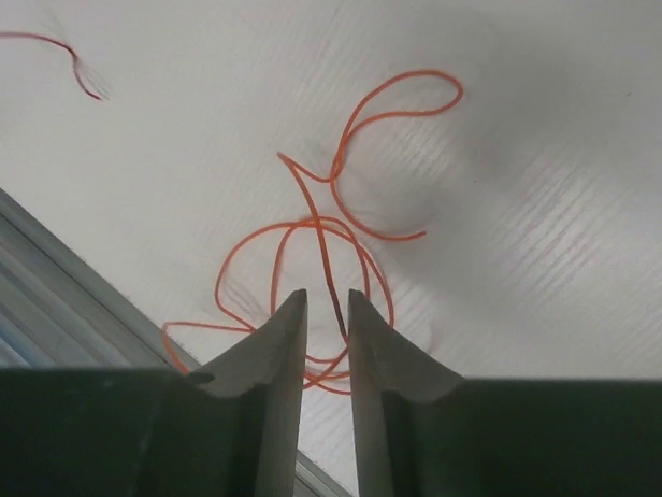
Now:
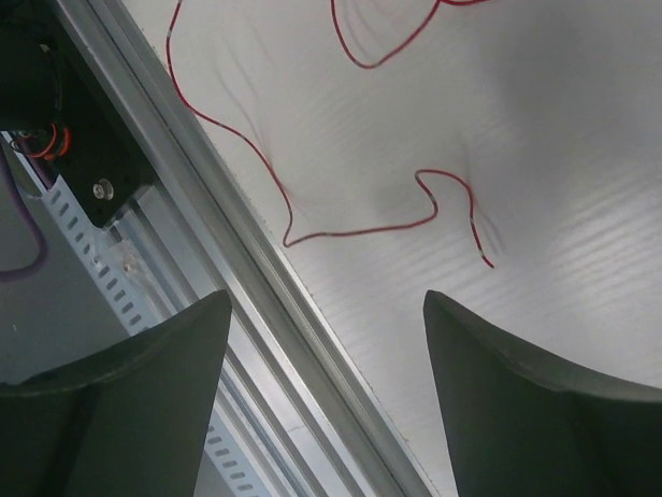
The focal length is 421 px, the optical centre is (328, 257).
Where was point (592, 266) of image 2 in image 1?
[146, 53]
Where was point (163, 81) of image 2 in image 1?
out of view
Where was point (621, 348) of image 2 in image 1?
[194, 106]
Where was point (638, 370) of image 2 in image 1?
[212, 118]
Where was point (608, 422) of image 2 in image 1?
on the gripper
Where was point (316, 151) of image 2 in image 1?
out of view
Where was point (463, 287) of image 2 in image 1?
[93, 123]
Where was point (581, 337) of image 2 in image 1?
[170, 114]
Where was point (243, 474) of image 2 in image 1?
hidden
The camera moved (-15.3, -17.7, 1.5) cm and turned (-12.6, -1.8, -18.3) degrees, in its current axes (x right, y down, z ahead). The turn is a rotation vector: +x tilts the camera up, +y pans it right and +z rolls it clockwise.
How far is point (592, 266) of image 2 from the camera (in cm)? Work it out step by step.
Same point in image 1: (146, 53)
Lens distortion: small
Without the rotation = (146, 53) rotated by (12.6, 1.8, 18.3) degrees = (233, -128)
Disparity in y = -128 - 266 = -394 px
Pixels from centre = -128 - 257 = -385 px
Depth = (focal length * move down - pixels from centre * move ahead) / disparity = (421 * (-17.7) - (-385) * 1.5) / (-394) = (-7451.7 - (-577.5)) / (-394) = -6874.2 / (-394) = 17.4 cm
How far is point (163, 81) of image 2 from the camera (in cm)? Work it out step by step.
Same point in image 1: out of view, so can't triangulate
Depth: about 24.0 cm
